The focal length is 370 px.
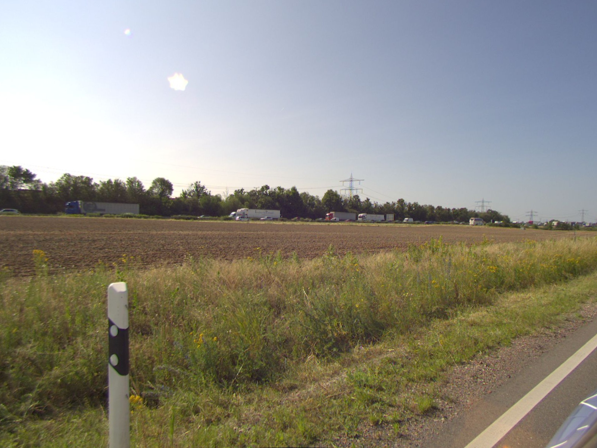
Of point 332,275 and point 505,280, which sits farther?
point 505,280

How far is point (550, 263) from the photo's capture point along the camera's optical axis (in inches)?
453

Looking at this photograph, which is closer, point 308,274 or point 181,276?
point 181,276

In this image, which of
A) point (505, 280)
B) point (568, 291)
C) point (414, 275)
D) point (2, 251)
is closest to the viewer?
point (414, 275)

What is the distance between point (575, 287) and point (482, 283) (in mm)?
2534

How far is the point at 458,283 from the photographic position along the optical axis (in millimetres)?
7631

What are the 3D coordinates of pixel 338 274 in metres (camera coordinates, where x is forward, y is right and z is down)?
(6.99, 0.76, 0.91)

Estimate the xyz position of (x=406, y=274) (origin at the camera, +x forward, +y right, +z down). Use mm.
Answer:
(8316, 2415, 1085)

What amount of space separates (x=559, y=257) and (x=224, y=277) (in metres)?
12.4

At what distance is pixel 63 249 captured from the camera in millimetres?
11455

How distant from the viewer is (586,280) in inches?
428

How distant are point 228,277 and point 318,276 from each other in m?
1.65

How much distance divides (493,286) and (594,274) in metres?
6.00

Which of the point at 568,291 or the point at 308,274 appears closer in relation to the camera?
the point at 308,274

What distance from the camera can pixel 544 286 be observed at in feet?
30.4

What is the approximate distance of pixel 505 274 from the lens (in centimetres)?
914

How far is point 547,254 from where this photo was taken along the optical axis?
43.4ft

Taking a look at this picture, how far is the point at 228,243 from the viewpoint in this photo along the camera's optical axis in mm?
15640

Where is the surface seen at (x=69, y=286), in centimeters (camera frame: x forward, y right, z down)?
(490, -304, 79)

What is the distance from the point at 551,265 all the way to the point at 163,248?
1246 cm

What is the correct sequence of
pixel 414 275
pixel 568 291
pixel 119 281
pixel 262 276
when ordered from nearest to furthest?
pixel 119 281 < pixel 262 276 < pixel 414 275 < pixel 568 291

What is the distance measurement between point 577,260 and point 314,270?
1092 centimetres

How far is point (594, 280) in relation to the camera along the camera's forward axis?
10428 millimetres
